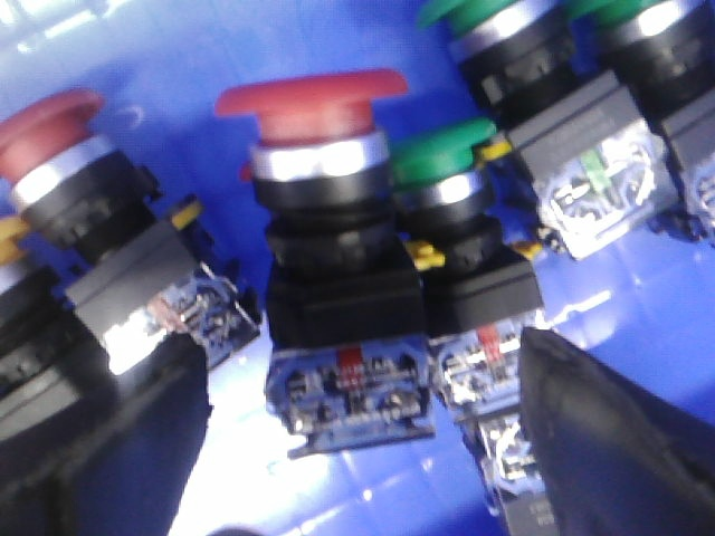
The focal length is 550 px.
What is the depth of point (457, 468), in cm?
18.1
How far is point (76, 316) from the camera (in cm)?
14.4
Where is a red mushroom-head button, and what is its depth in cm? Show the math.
Pixel: (324, 108)
Endpoints: (309, 77), (317, 141)
Apparent span = sqrt((317 - 309)**2 + (141 - 77)**2) = 64 px
Physical span ~ 1.1 cm
Distance from the camera = focal length * physical span / apparent span = 550 * 1.1 / 64 = 9.5 cm
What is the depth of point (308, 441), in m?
0.117
